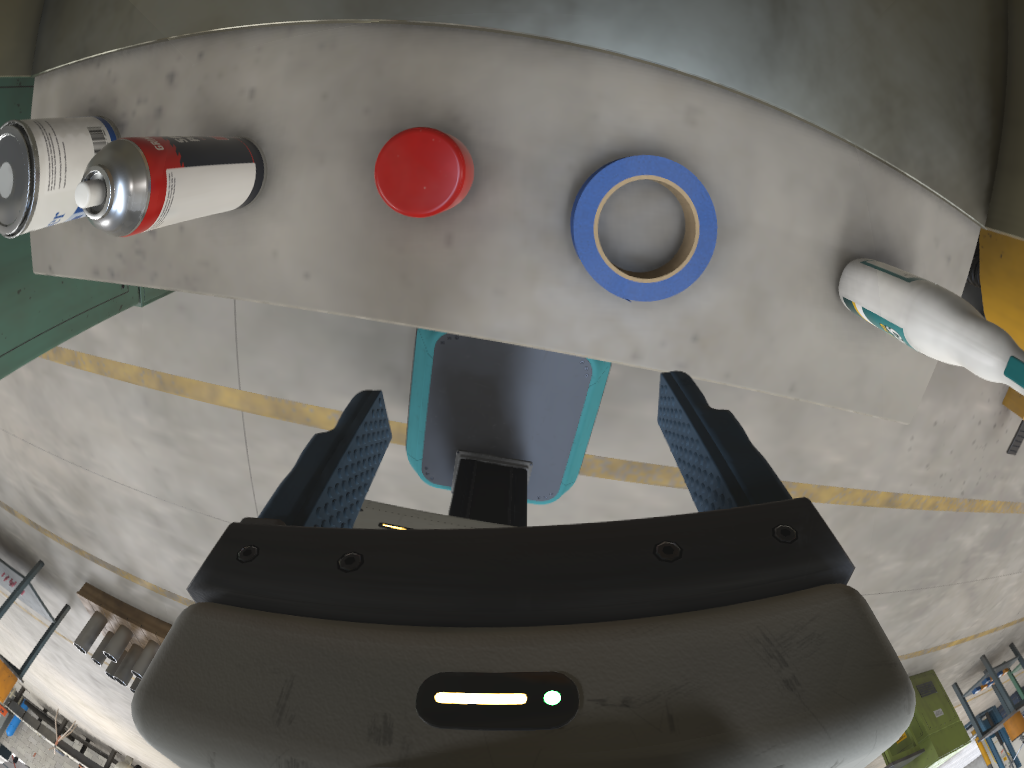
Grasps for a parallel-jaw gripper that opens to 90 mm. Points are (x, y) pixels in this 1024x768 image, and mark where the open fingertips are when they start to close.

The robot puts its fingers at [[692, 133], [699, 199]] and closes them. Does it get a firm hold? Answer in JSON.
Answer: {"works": false, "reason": "finger_hits_object"}

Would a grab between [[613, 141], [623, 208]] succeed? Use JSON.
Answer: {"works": true}

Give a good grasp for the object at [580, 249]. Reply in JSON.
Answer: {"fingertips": [[655, 199], [677, 152]]}

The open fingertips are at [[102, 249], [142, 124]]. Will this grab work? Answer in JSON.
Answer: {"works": true}

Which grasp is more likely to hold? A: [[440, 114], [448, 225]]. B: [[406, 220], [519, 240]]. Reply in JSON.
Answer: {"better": "A", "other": "finger_hits_object"}

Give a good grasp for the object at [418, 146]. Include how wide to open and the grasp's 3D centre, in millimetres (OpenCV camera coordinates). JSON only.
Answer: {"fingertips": [[427, 229], [430, 116]], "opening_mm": 85, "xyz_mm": [-61, -154, 318]}

